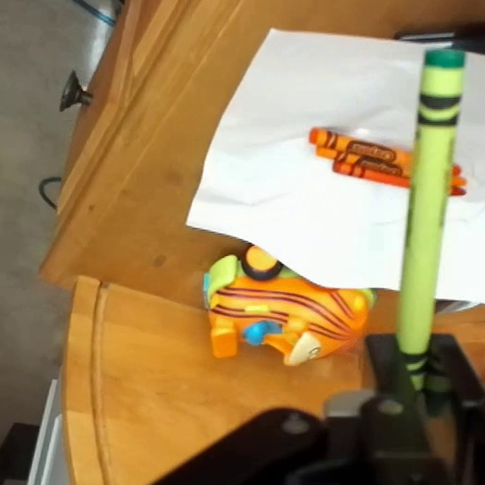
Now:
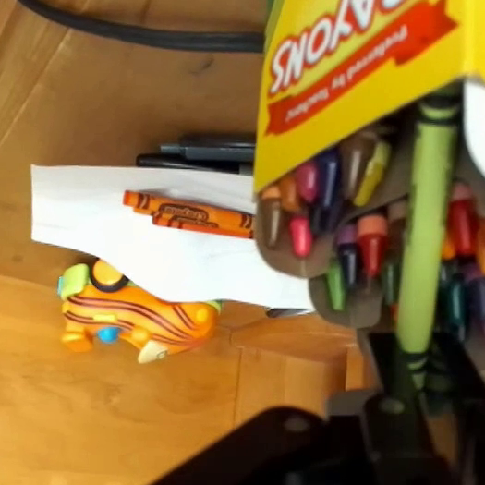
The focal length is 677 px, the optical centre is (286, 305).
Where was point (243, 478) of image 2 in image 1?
on the gripper
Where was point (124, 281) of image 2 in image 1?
[278, 267]
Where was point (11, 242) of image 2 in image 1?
[159, 235]
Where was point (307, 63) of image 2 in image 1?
out of view
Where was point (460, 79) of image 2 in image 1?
out of view
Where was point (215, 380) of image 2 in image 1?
hidden
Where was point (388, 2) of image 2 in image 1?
out of view
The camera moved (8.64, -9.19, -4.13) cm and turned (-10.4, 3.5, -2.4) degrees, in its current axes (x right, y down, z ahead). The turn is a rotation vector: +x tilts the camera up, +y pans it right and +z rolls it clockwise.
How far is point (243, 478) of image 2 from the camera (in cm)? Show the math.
In image 1: it moves with the camera, so can't triangulate
Depth by eye ~ 10.4 cm
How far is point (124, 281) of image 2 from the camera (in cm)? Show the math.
In image 1: (278, 267)
Lens distortion: small
Corrected for the turn = (278, 267) rotated by (10.4, -3.5, 2.4) degrees = (240, 140)
Disparity in y = 140 - 281 = -141 px
Pixels from centre = 140 - 305 = -165 px
Depth = (focal length * move down - pixels from centre * move ahead) / disparity = (677 * (-9.19) - (-165) * (-4.13)) / (-141) = (-6221.63 - 681.45) / (-141) = -6903.08 / (-141) = 49.0 cm
